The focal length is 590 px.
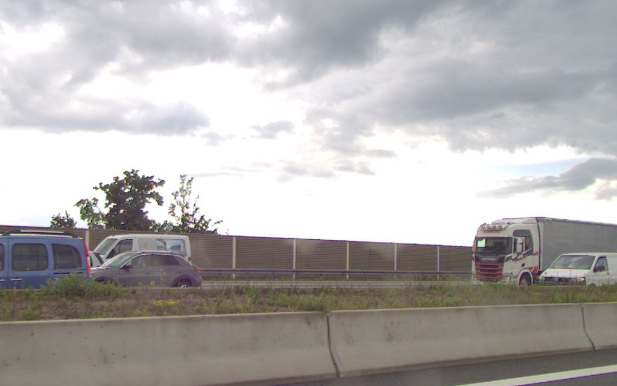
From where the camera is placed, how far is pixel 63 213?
45.5 m

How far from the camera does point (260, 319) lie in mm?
7094

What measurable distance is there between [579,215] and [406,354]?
3308 centimetres

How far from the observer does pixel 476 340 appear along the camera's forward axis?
376 inches

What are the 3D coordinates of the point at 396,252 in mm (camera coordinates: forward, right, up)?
(48578, 6800, -4595)

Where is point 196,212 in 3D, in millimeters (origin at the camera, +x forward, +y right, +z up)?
(43647, -8369, -1391)

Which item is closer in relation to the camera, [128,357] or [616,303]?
[128,357]

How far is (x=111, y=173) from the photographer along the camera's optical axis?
38.1 m

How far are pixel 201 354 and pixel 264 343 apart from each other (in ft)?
2.81

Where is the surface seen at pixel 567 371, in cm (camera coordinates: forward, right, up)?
(850, 347, -234)

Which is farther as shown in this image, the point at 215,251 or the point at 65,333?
the point at 215,251

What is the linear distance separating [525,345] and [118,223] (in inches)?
1253

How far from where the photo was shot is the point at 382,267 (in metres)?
44.4

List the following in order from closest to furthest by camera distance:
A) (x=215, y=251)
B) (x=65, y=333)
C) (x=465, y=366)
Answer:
(x=65, y=333) → (x=465, y=366) → (x=215, y=251)

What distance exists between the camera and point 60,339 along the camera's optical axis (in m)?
5.51

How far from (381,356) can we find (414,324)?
0.90 m

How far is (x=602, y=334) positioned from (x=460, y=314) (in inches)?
150

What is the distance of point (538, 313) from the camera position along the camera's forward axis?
10.8 metres

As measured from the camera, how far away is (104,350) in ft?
19.0

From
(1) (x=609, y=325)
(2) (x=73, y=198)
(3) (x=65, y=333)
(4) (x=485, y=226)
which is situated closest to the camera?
(3) (x=65, y=333)

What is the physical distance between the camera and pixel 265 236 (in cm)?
4062

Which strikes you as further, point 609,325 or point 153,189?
point 153,189

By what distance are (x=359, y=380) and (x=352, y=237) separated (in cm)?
3868
